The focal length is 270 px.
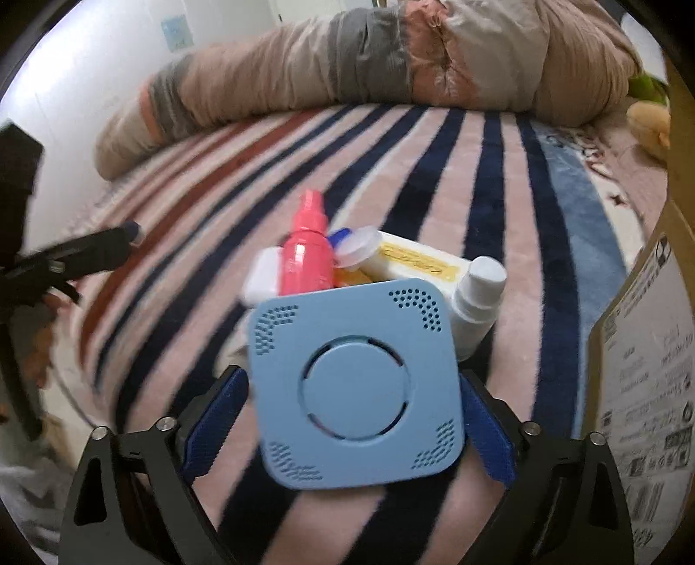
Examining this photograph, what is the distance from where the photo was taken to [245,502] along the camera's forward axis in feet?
0.33

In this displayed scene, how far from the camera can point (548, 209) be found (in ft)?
0.62

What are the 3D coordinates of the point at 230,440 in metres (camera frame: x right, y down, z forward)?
(-0.065, 0.080, 0.124)

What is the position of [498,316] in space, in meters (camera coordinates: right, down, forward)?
(0.092, 0.012, 0.143)

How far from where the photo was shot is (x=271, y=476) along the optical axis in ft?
0.36

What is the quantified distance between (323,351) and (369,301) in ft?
0.08

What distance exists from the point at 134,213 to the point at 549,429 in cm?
58.6

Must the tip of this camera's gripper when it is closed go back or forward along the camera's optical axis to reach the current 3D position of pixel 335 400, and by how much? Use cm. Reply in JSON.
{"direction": "back", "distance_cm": 4.0}

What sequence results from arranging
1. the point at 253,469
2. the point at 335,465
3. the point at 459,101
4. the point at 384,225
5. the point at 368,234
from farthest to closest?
the point at 459,101 > the point at 384,225 > the point at 368,234 > the point at 253,469 > the point at 335,465

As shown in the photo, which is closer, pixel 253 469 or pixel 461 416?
pixel 461 416

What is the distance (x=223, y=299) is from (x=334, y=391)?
135mm

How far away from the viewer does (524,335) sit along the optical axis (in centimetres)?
13.2

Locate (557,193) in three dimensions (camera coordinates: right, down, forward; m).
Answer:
(0.222, -0.109, 0.201)

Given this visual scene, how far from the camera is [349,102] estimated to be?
45.6 centimetres

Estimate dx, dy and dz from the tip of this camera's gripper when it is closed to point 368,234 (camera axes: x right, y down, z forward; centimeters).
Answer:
(1.2, -7.3, 2.5)

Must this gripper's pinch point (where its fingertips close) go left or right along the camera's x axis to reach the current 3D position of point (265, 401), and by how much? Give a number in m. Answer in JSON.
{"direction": "left", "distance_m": 0.030}

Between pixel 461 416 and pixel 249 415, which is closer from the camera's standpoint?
pixel 461 416

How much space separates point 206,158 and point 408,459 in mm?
535

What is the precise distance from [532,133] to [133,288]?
1.979 feet

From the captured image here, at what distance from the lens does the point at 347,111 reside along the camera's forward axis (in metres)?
0.43

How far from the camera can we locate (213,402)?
0.268 ft

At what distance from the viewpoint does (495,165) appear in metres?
0.24

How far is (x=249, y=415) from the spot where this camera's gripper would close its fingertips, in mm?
63

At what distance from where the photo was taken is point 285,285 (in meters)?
0.14

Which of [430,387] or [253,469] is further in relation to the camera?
[253,469]

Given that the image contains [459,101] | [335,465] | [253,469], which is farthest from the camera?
[459,101]

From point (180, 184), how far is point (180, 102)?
396mm
